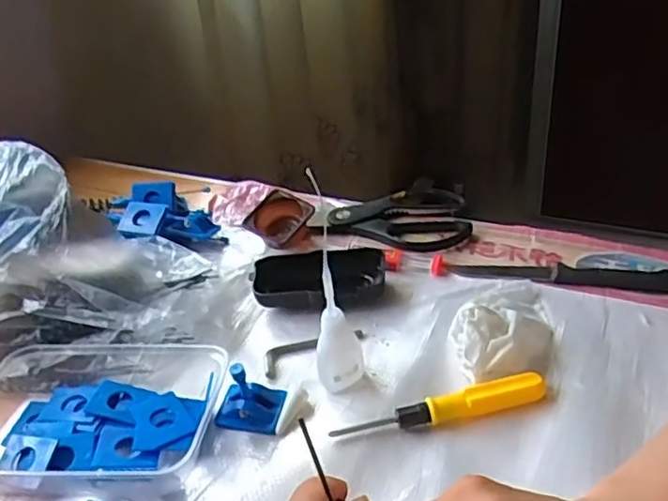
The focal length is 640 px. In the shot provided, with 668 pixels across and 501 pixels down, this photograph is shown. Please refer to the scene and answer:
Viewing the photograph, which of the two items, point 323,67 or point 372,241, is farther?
point 323,67

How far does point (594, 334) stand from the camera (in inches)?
18.69

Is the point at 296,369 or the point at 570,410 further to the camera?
the point at 296,369

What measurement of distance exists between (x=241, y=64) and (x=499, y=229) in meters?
0.785

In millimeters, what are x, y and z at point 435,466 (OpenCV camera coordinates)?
(63, 134, 399)

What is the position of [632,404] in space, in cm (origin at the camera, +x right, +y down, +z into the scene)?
(19.6, 10.1, 42.2)

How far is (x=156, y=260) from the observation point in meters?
0.557

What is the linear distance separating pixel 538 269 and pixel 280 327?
22.0cm

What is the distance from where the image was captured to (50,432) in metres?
0.432

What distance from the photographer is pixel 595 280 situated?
52.6 centimetres

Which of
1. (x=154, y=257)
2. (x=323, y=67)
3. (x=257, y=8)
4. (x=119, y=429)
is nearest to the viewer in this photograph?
(x=119, y=429)

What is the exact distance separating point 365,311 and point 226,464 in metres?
0.164

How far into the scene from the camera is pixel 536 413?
1.389 ft

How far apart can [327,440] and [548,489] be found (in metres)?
0.137

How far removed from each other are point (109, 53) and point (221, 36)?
198 mm

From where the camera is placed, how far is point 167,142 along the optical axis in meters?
1.270

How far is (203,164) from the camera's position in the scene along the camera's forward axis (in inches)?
52.83

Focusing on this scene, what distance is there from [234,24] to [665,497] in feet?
3.429

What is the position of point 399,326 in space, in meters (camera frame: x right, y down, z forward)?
(0.051, 0.060, 0.504)

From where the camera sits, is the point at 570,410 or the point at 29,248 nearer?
the point at 570,410

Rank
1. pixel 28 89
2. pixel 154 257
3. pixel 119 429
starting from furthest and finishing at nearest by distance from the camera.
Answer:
pixel 28 89, pixel 154 257, pixel 119 429

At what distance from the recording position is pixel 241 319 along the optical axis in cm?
52.7

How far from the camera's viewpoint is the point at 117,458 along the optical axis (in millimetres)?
416
